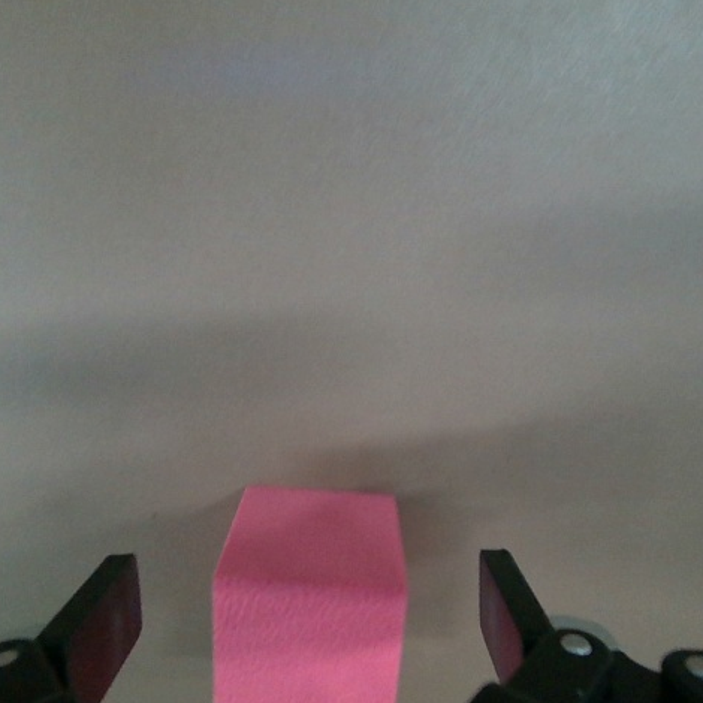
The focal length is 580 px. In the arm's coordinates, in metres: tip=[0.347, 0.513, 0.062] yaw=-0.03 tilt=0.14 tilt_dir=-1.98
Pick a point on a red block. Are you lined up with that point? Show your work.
Red block: pixel (311, 594)
Spot straight below the gripper: (328, 462)
Error right in the picture ≈ -0.001 m
Error up in the picture ≈ -0.010 m
Picture right, in the arm's axes = (cos(yaw), sin(yaw)) = (cos(-0.03), sin(-0.03)) = (1.000, -0.030)
Picture up, in the arm's axes = (-sin(yaw), cos(yaw)) = (0.030, 1.000)
Move = error right × picture right + error up × picture up = -0.001 × (1.000, -0.030) + (-0.010) × (0.030, 1.000) = (-0.001, -0.010) m
Target = tip + move = (0.347, 0.513) + (-0.001, -0.010) = (0.346, 0.503) m
Length of the move = √((-0.001)² + (-0.010)²) = 0.010 m
Lined up (within 0.02 m)? 0.010 < 0.02, so yes
